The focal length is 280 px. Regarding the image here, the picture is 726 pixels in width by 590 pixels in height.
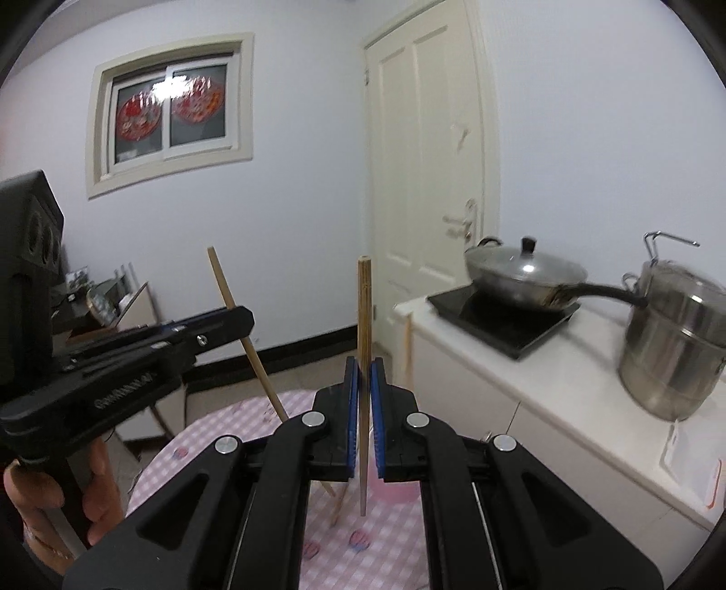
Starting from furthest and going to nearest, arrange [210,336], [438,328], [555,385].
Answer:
1. [438,328]
2. [555,385]
3. [210,336]

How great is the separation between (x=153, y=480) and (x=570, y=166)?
120.5cm

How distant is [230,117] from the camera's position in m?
1.253

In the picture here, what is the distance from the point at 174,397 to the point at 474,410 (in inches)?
57.44

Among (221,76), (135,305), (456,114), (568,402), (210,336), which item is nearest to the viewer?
(210,336)

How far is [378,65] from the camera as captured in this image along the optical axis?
47.63 inches

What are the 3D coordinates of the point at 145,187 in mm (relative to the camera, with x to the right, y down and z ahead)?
(-1169, -590, 1104)

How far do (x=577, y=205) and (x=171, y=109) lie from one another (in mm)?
1966

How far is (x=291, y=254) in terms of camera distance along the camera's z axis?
1630 millimetres

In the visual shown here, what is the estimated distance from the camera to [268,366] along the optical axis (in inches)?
68.00

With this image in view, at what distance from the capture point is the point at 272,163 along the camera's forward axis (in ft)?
4.579

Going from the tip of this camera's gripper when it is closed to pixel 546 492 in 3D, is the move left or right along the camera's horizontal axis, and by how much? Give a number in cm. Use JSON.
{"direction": "right", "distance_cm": 4.4}

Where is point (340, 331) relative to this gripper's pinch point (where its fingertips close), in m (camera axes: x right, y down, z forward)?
(-0.146, 0.214, 1.815)

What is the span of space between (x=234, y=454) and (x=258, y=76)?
178.6cm

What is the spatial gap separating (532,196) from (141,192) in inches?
70.85

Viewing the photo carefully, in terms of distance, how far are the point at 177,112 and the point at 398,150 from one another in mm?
1307

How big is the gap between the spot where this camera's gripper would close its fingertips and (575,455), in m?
0.427

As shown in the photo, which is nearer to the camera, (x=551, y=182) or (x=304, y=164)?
(x=551, y=182)

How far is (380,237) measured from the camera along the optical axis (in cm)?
164.9

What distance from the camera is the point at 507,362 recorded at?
0.471 metres

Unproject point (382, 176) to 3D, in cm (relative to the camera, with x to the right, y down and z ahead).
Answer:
(11.9, -67.1, 147.6)

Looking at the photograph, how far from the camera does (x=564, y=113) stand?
530 millimetres

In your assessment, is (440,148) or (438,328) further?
(440,148)

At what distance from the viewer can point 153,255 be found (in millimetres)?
1239

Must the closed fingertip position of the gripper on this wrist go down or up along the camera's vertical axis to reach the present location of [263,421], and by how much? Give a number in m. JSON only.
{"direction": "down", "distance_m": 0.189}

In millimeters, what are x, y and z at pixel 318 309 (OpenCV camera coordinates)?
(-279, 87, 1829)

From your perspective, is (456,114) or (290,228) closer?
(456,114)
